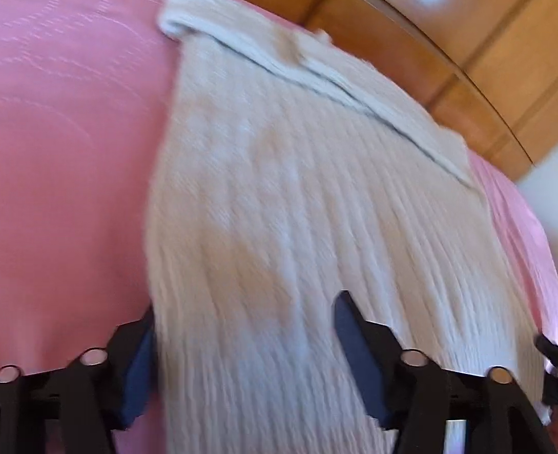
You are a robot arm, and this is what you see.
est. distance the surface at (125, 7) to the surface at (285, 93): 190 mm
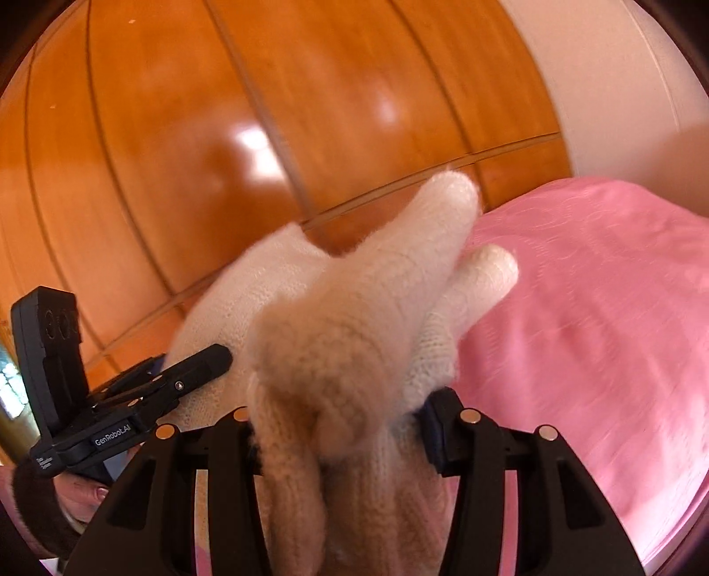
est. distance the surface at (468, 400) to the surface at (256, 239): 526 mm
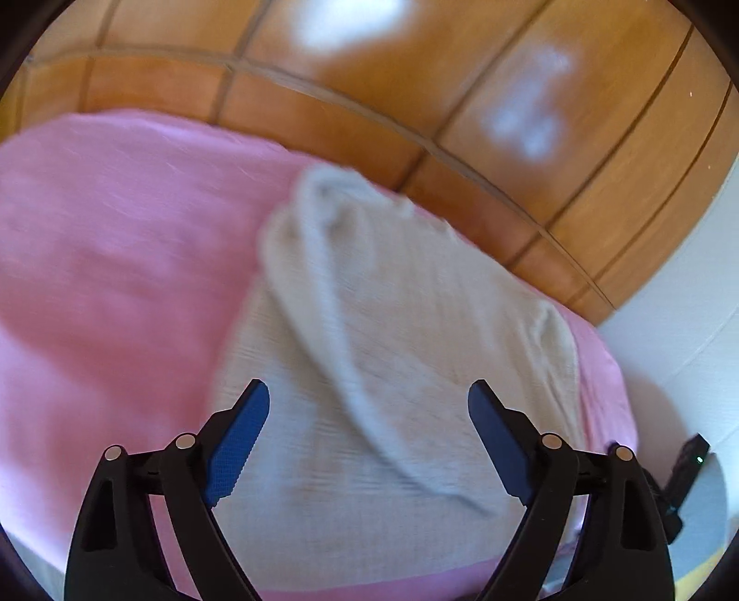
est. distance the surface at (337, 401) to the surface at (173, 180): 315 mm
